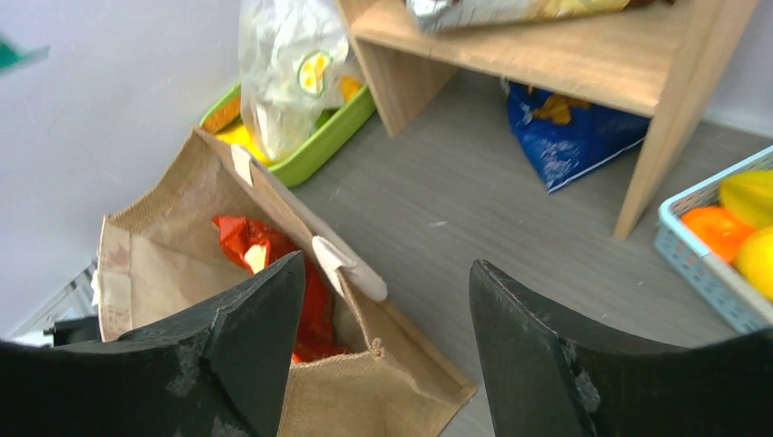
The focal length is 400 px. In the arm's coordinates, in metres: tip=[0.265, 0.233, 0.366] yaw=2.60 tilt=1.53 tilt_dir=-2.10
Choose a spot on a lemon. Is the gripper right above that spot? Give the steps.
Lemon: pixel (755, 254)
Where the gripper would land: (478, 424)
Gap right in the picture ~ 0.262 m
Gap up in the picture ~ 0.103 m
Picture right, in the arm's axes = (cos(yaw), sin(yaw)) = (cos(2.60), sin(2.60)) = (-0.857, 0.516)
Picture up, in the arm's axes = (-sin(yaw), cos(yaw)) = (-0.516, -0.857)
Move = gap right * picture right + gap up * picture up = 0.262 * (-0.857, 0.516) + 0.103 * (-0.516, -0.857) = (-0.278, 0.047) m
New position = tip + move = (0.265, 0.233) + (-0.278, 0.047) = (-0.013, 0.280) m
Length of the move = sqrt((-0.278)**2 + 0.047**2) = 0.282 m
Lined up (within 0.02 m)? 0.282 >= 0.02, so no
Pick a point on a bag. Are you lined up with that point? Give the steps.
Bag: pixel (151, 259)
Where the gripper would land: (478, 424)
Gap right in the picture ~ -0.305 m
Gap up in the picture ~ 0.141 m
Picture right, in the arm's axes = (cos(yaw), sin(yaw)) = (cos(2.60), sin(2.60)) = (-0.857, 0.516)
Picture up, in the arm's axes = (-sin(yaw), cos(yaw)) = (-0.516, -0.857)
Move = gap right * picture right + gap up * picture up = -0.305 * (-0.857, 0.516) + 0.141 * (-0.516, -0.857) = (0.189, -0.278) m
New position = tip + move = (0.265, 0.233) + (0.189, -0.278) = (0.454, -0.045) m
Length of the move = sqrt(0.189**2 + (-0.278)**2) = 0.336 m
Lined up (within 0.02 m)? 0.336 >= 0.02, so no
